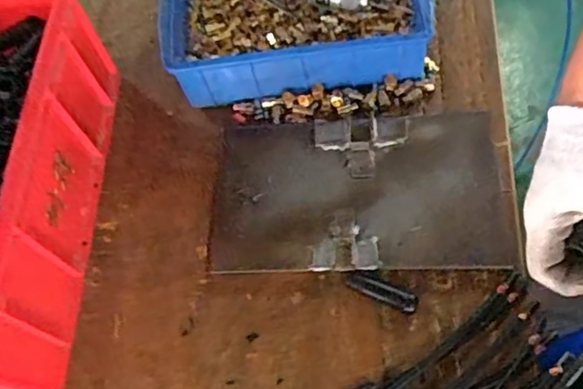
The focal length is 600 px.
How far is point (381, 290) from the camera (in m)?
0.58
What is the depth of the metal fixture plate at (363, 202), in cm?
64.1
